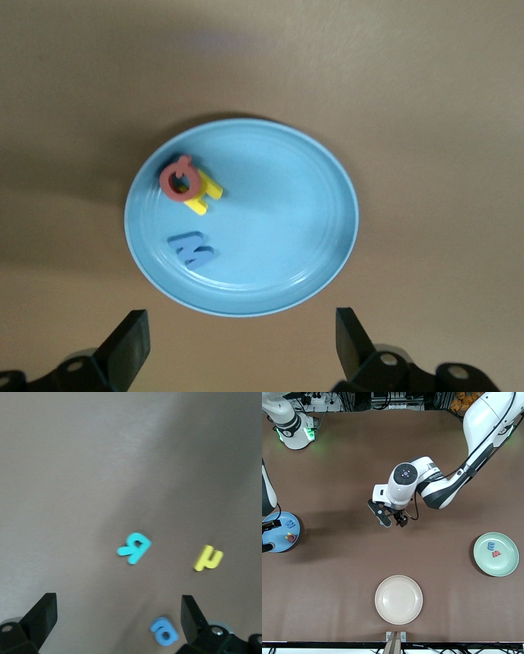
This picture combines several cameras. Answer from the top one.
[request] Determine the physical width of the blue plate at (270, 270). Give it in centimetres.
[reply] 19.4
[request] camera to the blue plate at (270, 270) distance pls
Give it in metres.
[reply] 0.315
